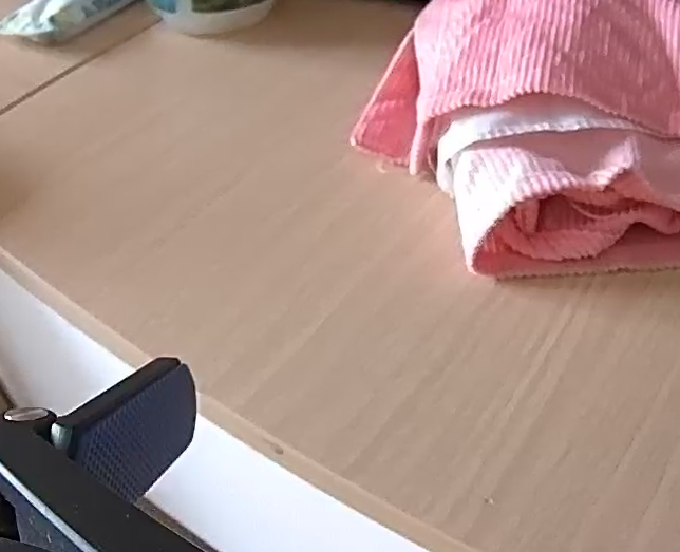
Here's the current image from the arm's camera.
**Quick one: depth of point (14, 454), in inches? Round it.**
Approximately 4 inches.

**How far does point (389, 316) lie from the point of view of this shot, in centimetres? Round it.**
Approximately 27 centimetres.

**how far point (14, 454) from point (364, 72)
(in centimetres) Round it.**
Approximately 33 centimetres.

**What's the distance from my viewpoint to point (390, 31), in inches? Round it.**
Approximately 17 inches.

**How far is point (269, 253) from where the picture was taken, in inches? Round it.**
Approximately 12 inches.

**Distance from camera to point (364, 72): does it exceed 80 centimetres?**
No.

